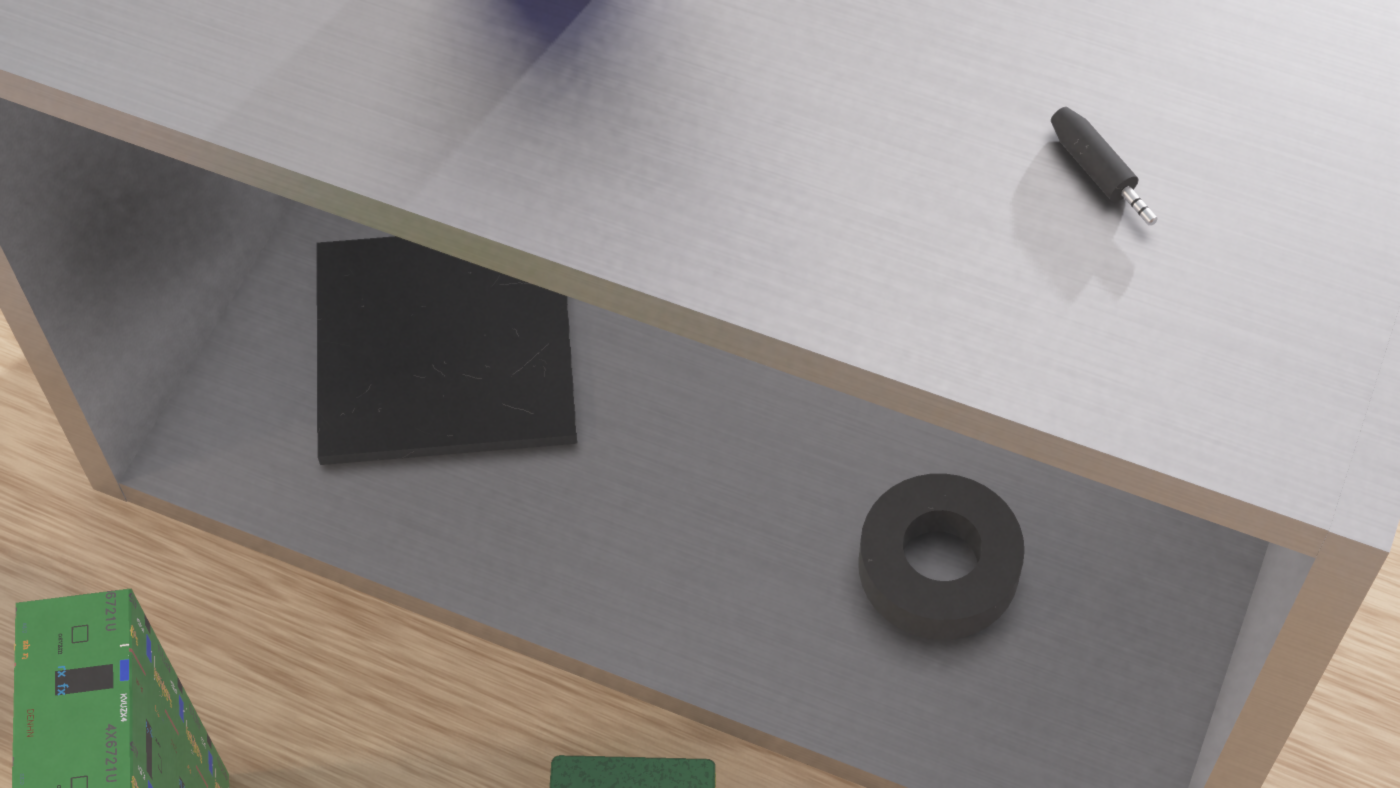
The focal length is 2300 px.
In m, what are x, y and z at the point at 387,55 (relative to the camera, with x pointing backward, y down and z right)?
(-0.708, -0.104, -0.096)

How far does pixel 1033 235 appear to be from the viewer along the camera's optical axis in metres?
0.67

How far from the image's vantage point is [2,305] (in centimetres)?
86.0

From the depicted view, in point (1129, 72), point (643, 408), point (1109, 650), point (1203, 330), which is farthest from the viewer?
point (643, 408)

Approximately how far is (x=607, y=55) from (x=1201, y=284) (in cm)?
19.3

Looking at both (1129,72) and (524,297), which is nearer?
(1129,72)

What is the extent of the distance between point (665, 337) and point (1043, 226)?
0.35 m

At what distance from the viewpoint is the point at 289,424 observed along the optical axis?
3.226 feet

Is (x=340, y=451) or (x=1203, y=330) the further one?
(x=340, y=451)

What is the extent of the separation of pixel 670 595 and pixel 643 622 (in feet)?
0.05

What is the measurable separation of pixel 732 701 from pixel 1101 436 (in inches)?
12.46

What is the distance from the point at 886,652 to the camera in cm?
92.6

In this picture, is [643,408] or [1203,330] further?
[643,408]

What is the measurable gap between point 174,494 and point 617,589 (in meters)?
0.19

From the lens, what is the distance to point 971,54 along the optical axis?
0.70 metres

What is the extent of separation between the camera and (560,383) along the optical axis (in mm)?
983

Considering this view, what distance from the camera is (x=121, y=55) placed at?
709 mm

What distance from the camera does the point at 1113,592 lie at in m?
0.94

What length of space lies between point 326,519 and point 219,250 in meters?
0.13

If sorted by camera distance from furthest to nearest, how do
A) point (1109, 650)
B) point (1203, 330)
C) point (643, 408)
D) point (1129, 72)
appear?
1. point (643, 408)
2. point (1109, 650)
3. point (1129, 72)
4. point (1203, 330)

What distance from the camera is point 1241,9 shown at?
0.71 meters

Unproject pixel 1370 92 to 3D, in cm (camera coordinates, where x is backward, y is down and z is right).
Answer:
(-69.5, -9.1, 20.3)

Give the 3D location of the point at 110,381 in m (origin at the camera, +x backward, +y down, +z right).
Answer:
(-0.932, -0.005, -0.239)
